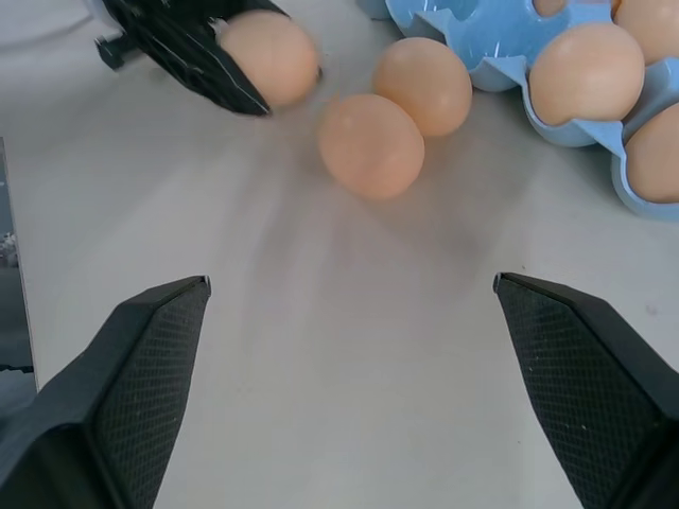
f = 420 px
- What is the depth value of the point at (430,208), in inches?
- Approximately 7.1 inches.
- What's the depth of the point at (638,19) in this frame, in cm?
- The point at (638,19) sits about 17.0 centimetres away.
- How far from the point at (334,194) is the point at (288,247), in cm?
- About 3.3 centimetres apart.
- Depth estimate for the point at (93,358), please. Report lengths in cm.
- 6.2 centimetres.
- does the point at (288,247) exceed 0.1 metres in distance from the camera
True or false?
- true
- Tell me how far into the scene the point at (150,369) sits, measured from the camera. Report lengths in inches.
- I'd estimate 2.7 inches.
